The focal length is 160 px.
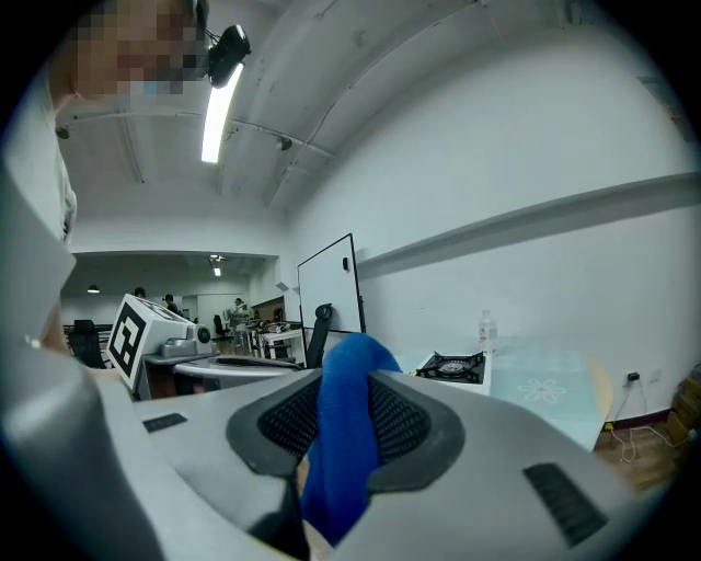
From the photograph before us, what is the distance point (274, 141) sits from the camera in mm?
1669

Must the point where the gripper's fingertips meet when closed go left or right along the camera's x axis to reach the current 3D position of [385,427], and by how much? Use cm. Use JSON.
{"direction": "right", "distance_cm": 2.6}

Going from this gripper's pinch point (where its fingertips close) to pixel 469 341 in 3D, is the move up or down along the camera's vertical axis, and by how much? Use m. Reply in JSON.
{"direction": "down", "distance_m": 0.307}

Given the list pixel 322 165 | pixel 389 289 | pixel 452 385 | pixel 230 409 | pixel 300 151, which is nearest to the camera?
pixel 230 409

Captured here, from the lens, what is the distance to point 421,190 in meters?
1.08

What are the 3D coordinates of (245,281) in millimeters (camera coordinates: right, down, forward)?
(-3301, -151, 4759)

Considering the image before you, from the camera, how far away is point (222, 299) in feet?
13.98

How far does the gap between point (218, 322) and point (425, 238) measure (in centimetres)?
552.4

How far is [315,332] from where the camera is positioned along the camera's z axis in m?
1.61

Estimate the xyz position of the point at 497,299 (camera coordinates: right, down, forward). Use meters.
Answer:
(0.942, 0.088, 0.846)

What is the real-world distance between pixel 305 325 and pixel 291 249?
1.48 meters

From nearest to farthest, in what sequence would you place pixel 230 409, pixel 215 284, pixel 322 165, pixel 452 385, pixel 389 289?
pixel 230 409 → pixel 452 385 → pixel 389 289 → pixel 322 165 → pixel 215 284

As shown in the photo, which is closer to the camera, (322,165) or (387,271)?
(387,271)

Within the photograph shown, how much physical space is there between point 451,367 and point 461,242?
90.0 cm

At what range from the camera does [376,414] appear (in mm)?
81

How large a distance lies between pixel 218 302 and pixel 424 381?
5700 mm

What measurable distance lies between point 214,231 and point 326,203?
6.296 ft

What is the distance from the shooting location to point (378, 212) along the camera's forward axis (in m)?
1.40

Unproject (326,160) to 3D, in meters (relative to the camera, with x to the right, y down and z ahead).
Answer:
(-0.325, -1.787, 2.019)

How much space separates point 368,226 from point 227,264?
4.67 m

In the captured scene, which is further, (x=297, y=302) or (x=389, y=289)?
(x=297, y=302)

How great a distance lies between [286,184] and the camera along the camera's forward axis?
2385 mm

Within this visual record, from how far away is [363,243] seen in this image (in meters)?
1.55

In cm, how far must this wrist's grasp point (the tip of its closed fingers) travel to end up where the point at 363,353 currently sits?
1.8

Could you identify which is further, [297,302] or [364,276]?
[297,302]

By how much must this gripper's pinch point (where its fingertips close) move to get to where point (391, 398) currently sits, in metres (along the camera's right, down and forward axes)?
(0.028, 0.003, -0.034)

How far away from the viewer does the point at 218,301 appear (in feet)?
13.68
